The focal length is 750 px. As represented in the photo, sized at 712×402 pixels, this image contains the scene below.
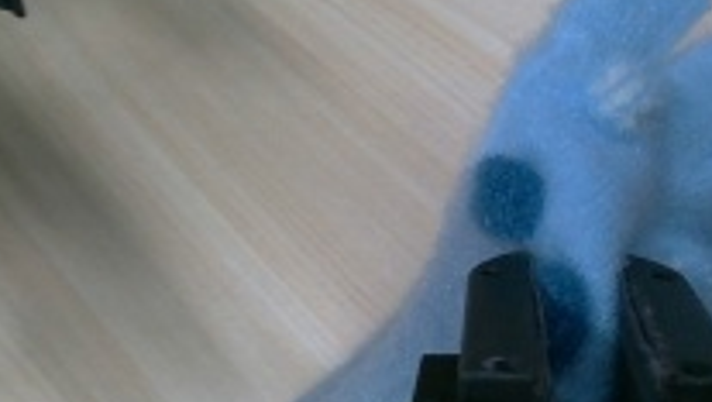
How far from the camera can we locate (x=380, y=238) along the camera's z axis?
18.6 cm

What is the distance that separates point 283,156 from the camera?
20.4 centimetres

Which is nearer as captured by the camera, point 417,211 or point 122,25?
point 417,211

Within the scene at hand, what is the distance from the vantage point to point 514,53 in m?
0.19

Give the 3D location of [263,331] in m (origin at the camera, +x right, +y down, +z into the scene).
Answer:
(-0.022, 0.032, 0.188)

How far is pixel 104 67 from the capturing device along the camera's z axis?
23.5 cm

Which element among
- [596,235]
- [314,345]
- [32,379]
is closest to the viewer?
[596,235]

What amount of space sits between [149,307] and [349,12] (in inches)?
3.74

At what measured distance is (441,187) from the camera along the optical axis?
0.609 ft

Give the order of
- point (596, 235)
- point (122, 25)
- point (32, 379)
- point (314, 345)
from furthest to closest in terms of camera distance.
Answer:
1. point (122, 25)
2. point (32, 379)
3. point (314, 345)
4. point (596, 235)

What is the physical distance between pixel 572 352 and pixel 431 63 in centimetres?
13.1

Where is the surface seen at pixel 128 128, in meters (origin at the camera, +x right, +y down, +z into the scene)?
(-0.061, -0.019, 0.224)

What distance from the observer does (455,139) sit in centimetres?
18.9

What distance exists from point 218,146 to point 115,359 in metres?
0.06

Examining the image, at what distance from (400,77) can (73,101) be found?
9.7cm

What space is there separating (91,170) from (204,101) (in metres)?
0.04

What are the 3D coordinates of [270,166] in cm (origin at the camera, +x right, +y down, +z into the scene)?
(-2.1, -0.9, 20.4)

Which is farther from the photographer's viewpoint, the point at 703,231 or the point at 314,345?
the point at 314,345

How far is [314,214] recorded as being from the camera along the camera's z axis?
195mm

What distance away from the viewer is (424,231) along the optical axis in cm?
18.3

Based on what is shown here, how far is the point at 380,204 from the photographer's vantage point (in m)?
0.19

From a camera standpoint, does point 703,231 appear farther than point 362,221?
No

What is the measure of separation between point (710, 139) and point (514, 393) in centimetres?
5.4
